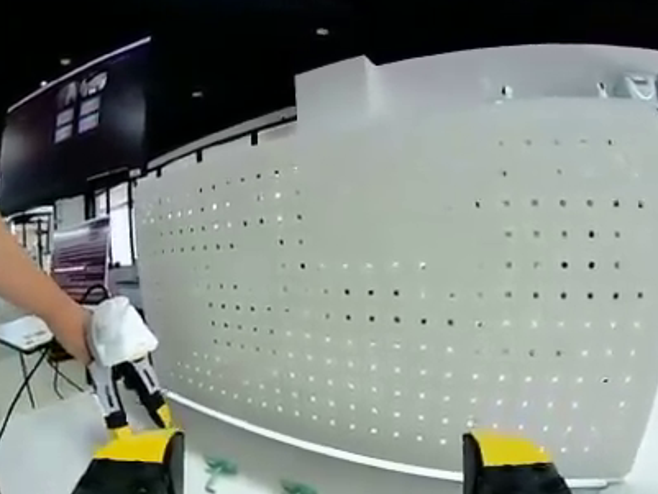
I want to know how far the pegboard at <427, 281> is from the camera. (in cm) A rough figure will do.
approx. 30 centimetres
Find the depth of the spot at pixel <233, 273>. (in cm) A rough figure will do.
approx. 42 centimetres
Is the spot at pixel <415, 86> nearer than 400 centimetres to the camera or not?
yes
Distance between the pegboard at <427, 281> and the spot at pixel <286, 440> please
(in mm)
approx. 277 millimetres
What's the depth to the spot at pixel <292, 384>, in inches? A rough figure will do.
approx. 15 inches
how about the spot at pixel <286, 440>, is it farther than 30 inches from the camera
no
